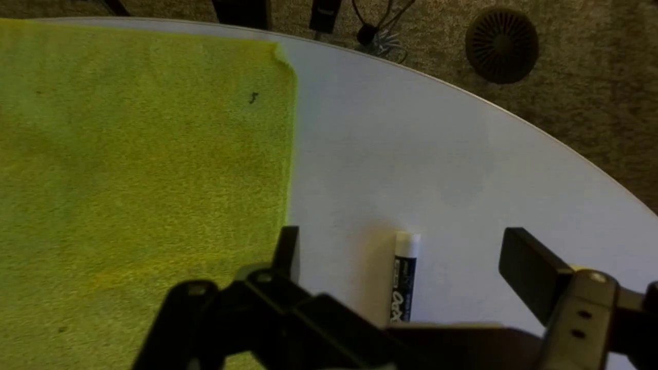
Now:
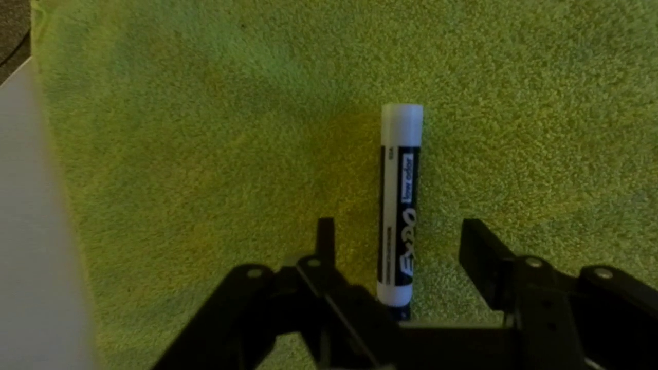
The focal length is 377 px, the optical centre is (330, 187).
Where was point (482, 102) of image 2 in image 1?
[184, 184]
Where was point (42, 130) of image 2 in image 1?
out of view
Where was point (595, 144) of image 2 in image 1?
[240, 223]
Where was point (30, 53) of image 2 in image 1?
out of view
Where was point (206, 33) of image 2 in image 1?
[5, 87]
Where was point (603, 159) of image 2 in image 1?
[243, 232]
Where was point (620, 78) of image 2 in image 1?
[258, 190]
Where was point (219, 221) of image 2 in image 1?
out of view
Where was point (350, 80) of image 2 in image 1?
[105, 149]
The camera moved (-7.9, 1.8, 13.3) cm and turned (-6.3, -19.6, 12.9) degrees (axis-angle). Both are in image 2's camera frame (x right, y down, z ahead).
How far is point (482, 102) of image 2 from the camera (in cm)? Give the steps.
In image 1: (184, 184)
Lens distortion: small
Without the rotation = (184, 184) rotated by (6.3, 19.6, -12.9) degrees = (317, 161)
Parallax in x = 317 - 482 = -165 px
Pixels from centre = 317 - 330 = -13 px
Depth = (focal length * move right - pixels from centre * move ahead) / parallax = (377 * (-7.9) - (-13) * 13.3) / (-165) = (-2978.3 - (-172.9)) / (-165) = -2805.4 / (-165) = 17.0 cm
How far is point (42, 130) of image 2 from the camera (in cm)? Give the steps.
In image 1: out of view, so can't triangulate
Depth ≈ 22.6 cm
